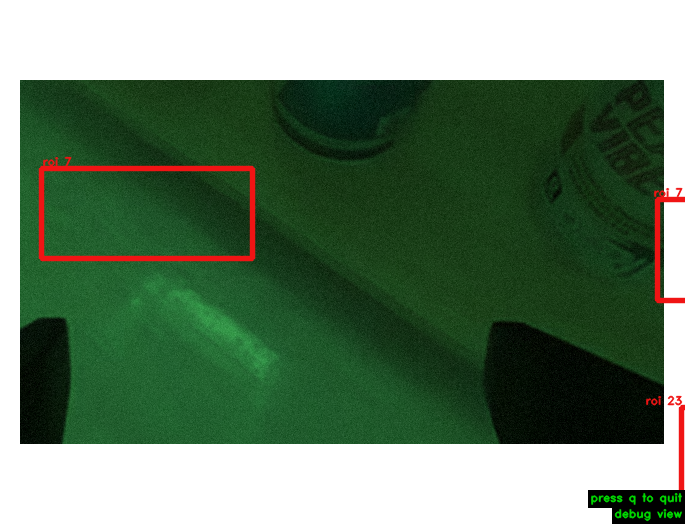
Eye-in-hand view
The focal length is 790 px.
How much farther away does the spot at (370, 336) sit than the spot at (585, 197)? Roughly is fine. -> About 5 centimetres.
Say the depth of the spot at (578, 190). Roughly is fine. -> It's roughly 25 centimetres from the lens.
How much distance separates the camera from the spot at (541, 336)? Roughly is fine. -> The camera is 11 centimetres from the spot at (541, 336).
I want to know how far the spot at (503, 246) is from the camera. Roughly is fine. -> 28 centimetres, roughly.
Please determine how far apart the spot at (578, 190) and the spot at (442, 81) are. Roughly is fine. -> They're about 7 centimetres apart.
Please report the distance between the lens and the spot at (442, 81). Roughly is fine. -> Depth: 30 centimetres.
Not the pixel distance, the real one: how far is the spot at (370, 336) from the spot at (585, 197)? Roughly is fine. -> Around 9 centimetres, point to point.
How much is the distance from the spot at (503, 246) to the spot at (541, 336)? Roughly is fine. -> About 18 centimetres apart.
